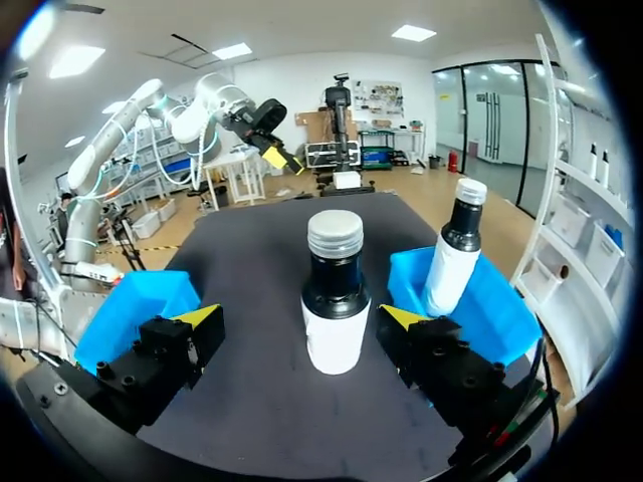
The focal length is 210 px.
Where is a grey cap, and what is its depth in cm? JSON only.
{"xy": [336, 231], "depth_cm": 13.9}
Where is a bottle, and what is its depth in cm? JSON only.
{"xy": [456, 255], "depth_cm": 20.9}
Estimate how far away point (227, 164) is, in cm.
202.7
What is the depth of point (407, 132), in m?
3.726
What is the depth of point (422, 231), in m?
0.482
